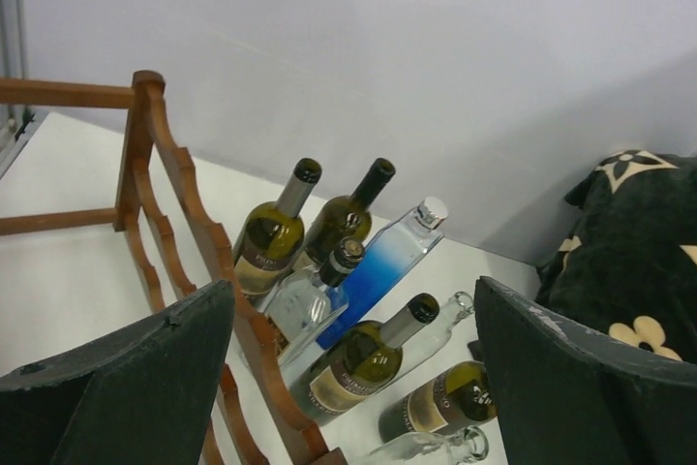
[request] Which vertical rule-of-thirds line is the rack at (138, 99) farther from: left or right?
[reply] right
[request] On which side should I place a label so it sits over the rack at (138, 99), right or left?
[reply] left
